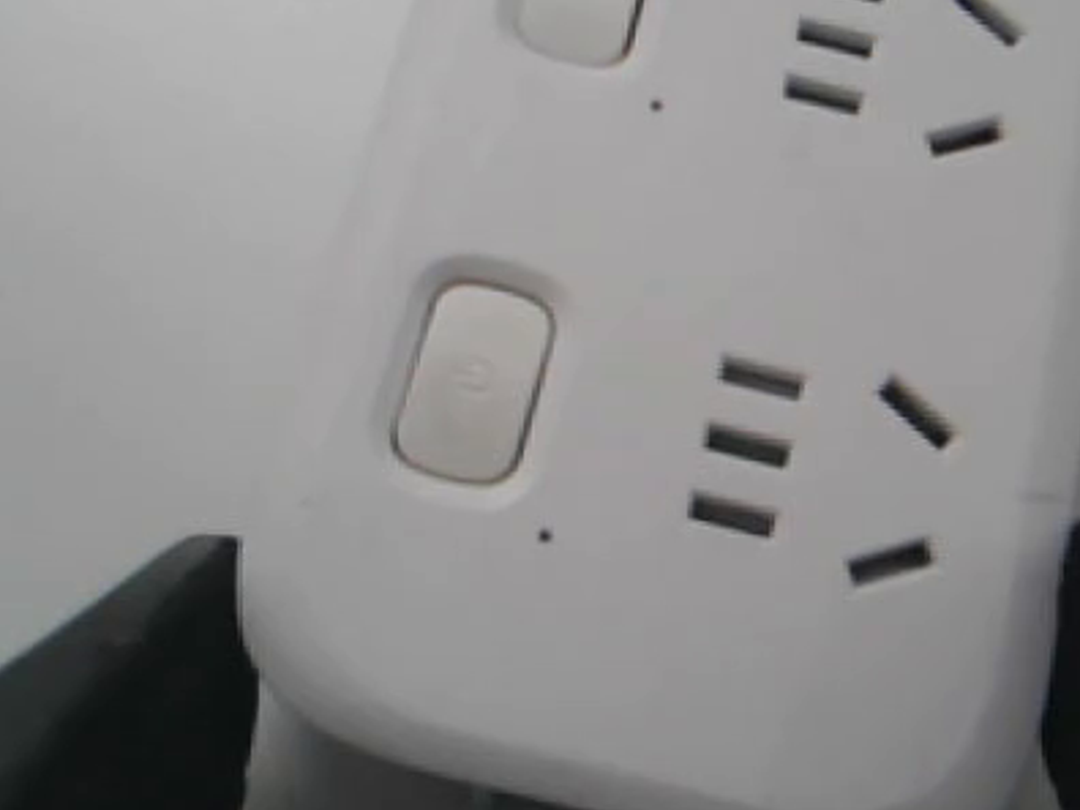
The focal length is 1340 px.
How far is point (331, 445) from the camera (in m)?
0.108
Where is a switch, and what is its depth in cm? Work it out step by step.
Position in the image: (484, 345)
Opposite edges: (447, 475), (500, 289)
Apparent size = √((500 - 447)² + (475 - 289)²) = 193 px
Actual size ≈ 1.6 cm
Depth = focal length · actual size / apparent size = 1340 · 1.6 / 193 = 11.1 cm
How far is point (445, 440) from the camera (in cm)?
10.9
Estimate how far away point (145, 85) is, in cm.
15.3
